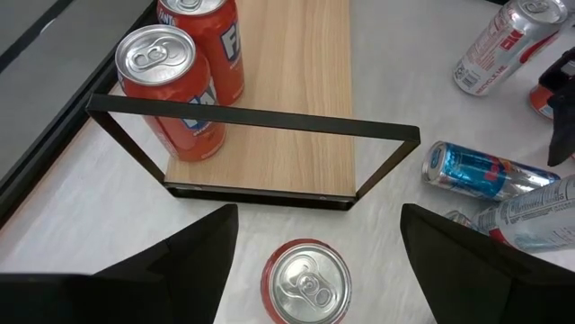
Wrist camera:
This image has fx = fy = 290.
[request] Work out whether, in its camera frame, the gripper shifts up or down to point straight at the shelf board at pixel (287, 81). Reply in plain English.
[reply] Should be up.
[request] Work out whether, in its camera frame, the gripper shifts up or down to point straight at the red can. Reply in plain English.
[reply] Should be down.
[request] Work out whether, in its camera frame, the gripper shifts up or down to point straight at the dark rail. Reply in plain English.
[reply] Should be up.
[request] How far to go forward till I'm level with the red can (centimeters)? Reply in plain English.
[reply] Roughly 5.5cm ahead of the tips.
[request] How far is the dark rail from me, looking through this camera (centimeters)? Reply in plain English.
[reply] I'd say 17.0cm.
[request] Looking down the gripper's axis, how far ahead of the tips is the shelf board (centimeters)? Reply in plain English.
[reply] 26.8cm more.
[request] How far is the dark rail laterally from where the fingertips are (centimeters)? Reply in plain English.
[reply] 3.3cm left, roughly.
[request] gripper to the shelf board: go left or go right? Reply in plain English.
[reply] Going by the photo, left.
